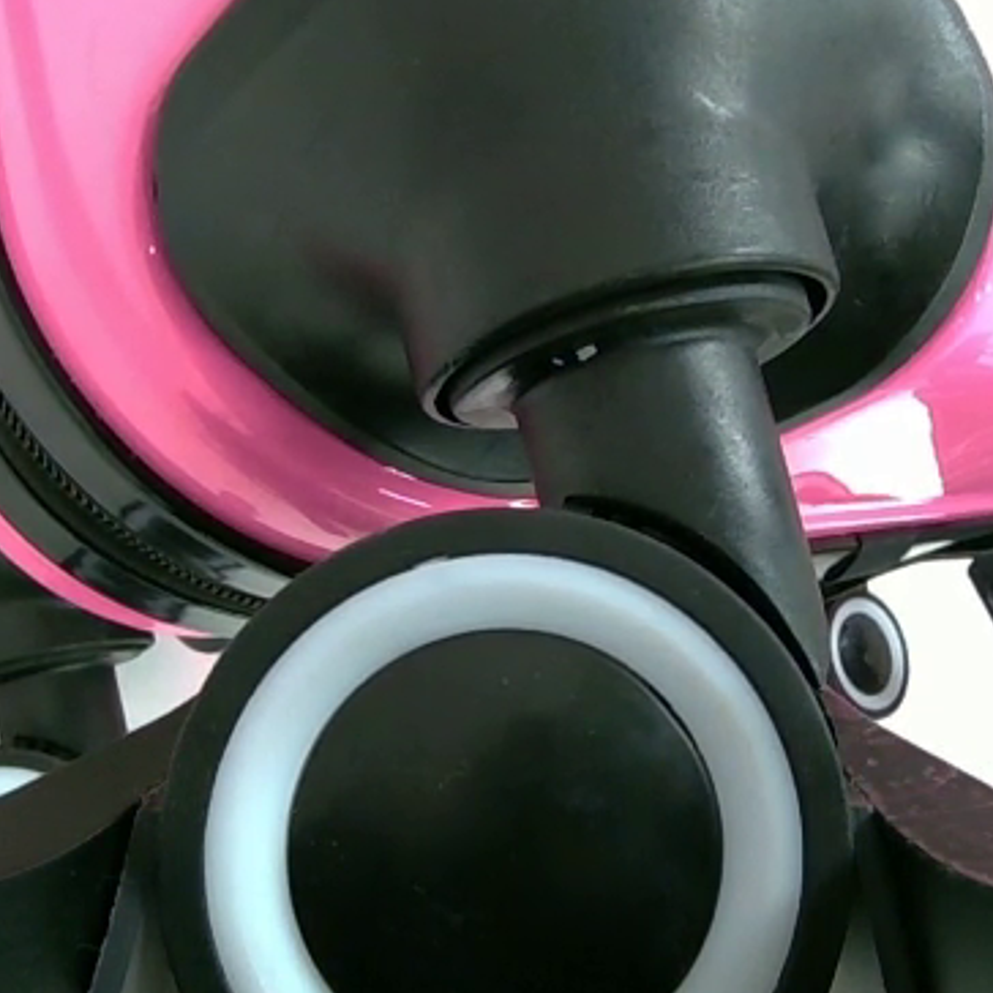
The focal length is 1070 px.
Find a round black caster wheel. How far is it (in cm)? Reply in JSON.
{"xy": [503, 814], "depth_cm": 9.6}
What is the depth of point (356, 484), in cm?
15.5
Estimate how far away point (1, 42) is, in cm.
12.4
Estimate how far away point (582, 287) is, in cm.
10.6
